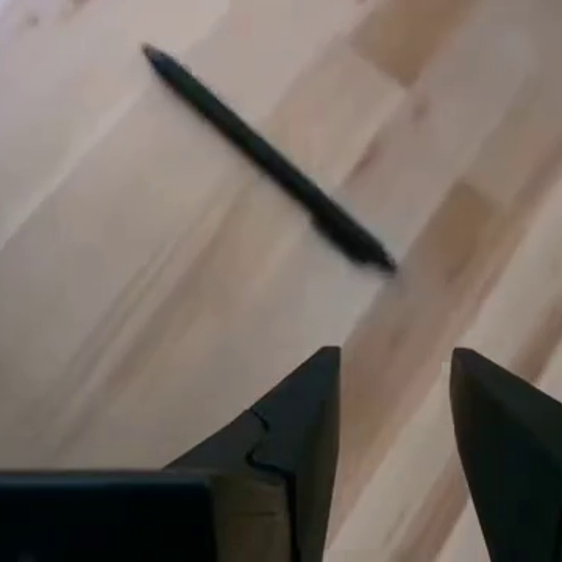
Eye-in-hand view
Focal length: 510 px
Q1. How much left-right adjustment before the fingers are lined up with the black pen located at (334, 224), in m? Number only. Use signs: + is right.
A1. -0.021

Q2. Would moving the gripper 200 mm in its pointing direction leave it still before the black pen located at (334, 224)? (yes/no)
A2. No.

